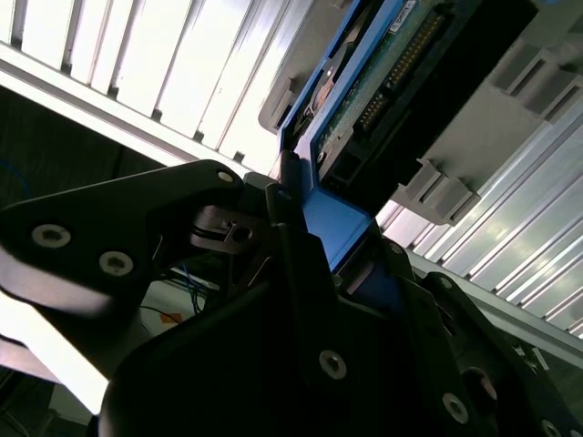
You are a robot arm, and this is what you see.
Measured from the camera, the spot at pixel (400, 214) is 36 cm away.
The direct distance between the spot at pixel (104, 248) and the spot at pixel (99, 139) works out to 130 cm.
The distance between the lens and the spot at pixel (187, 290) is 134 cm.
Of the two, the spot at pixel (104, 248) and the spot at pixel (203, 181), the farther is the spot at pixel (203, 181).
